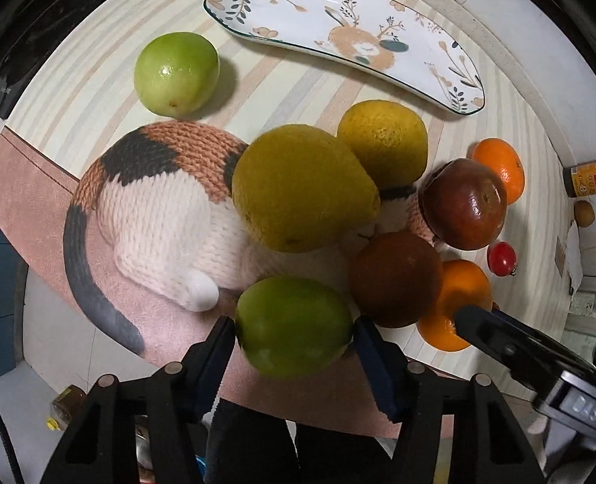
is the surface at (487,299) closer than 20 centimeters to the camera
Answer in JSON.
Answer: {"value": true}
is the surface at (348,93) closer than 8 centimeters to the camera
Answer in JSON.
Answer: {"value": false}
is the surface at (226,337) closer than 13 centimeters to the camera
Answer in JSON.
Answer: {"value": true}
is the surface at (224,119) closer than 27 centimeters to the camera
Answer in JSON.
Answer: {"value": true}
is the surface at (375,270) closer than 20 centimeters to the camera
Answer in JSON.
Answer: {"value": true}
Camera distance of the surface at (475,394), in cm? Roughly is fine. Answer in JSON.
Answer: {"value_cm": 5}
